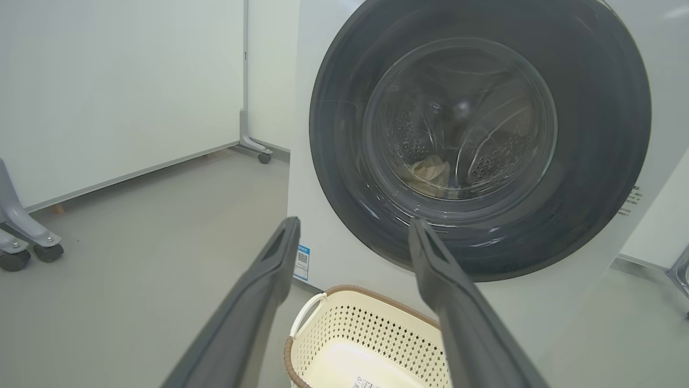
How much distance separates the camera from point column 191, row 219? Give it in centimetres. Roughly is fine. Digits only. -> 100
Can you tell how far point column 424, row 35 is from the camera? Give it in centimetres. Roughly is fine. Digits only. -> 41
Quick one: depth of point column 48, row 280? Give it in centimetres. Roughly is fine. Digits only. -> 71
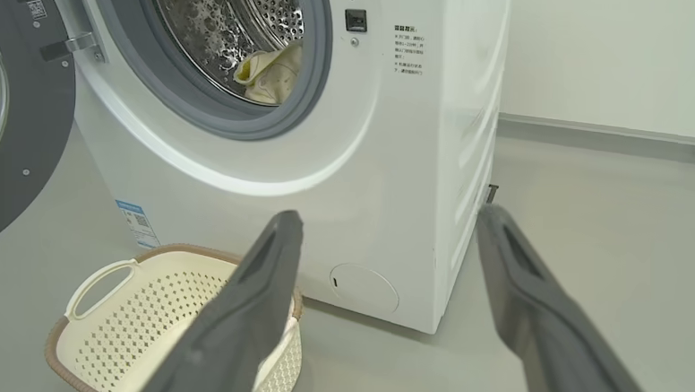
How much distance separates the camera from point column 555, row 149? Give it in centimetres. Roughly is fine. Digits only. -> 107
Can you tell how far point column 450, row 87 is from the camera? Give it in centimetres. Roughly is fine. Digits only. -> 43
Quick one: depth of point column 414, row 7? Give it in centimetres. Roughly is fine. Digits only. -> 38
